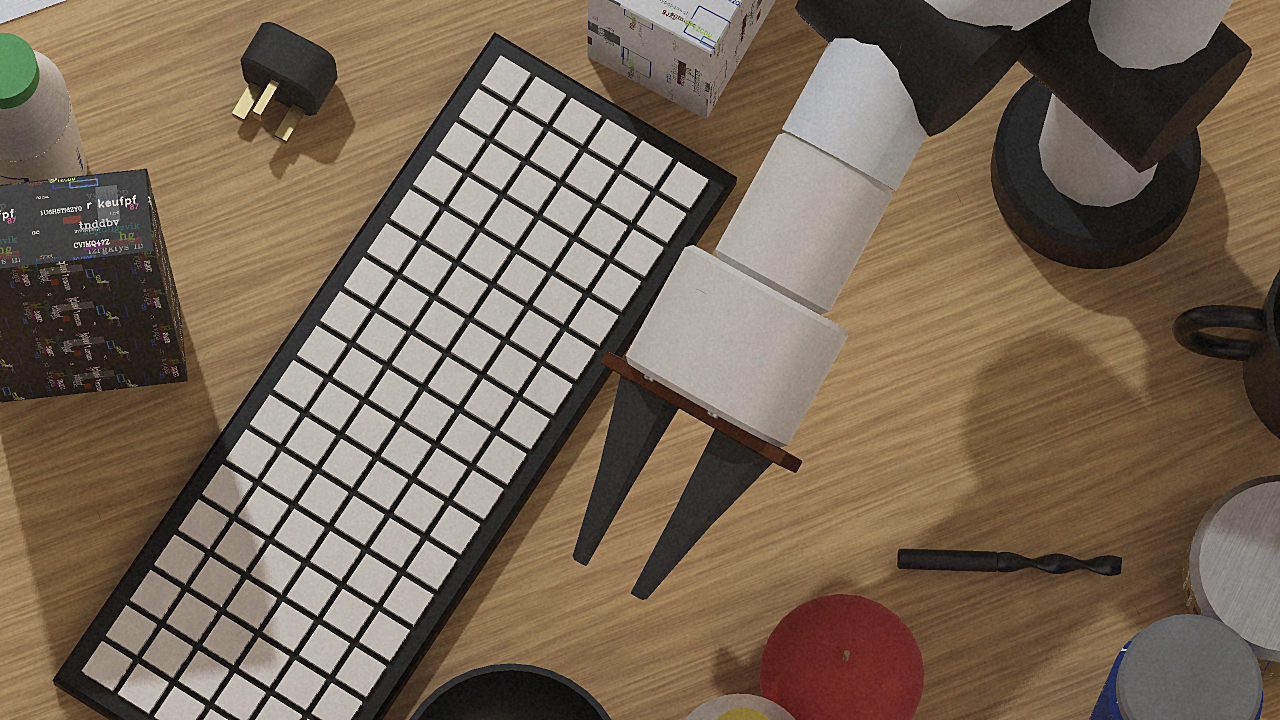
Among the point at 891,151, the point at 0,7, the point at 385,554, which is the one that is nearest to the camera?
the point at 891,151

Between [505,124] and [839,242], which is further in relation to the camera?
[505,124]

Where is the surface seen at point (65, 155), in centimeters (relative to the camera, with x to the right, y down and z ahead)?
(-25.4, -9.0, 223.5)

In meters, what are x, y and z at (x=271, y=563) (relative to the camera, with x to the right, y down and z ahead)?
(-0.162, 0.089, 2.224)

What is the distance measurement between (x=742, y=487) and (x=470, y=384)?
0.194 m

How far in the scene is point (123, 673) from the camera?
220.9cm

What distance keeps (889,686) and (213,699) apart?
296mm

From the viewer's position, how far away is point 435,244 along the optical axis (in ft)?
7.441

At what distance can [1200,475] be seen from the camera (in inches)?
88.95

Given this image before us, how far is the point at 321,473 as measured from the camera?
2240mm

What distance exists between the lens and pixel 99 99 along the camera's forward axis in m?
2.304

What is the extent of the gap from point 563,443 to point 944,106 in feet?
0.890

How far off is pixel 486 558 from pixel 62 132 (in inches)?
10.39

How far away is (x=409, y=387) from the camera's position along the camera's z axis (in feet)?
7.377

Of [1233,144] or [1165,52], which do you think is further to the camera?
[1233,144]

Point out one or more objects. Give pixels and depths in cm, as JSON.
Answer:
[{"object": "plug", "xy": [284, 77], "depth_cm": 226.8}, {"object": "keyboard", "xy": [404, 411], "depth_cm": 224.8}]

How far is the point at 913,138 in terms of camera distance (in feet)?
6.874

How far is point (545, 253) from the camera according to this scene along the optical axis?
2.267 metres
